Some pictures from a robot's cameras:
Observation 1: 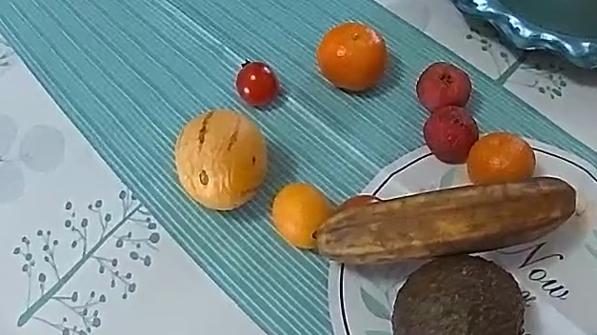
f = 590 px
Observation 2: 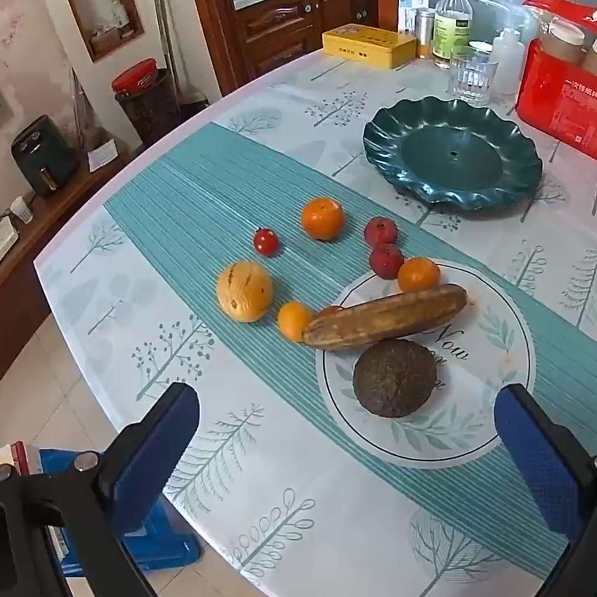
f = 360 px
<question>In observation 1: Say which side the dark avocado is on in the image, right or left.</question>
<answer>right</answer>
